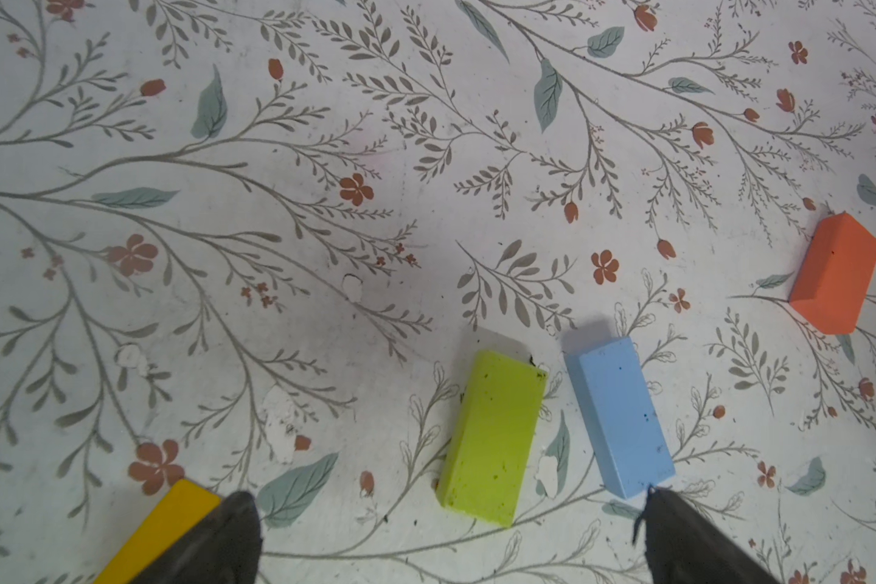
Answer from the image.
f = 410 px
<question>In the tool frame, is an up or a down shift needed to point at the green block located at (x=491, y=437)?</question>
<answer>down</answer>
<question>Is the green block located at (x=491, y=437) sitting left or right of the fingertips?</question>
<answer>right</answer>
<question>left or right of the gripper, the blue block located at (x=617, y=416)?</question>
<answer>right</answer>
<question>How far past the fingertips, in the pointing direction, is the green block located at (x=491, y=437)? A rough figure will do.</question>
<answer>62 mm</answer>
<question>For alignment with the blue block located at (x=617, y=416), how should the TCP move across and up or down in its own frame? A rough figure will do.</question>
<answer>right: 73 mm, then down: 45 mm</answer>
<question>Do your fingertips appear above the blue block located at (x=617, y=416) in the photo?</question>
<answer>no</answer>
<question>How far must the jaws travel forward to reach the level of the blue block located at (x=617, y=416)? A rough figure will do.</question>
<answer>76 mm</answer>
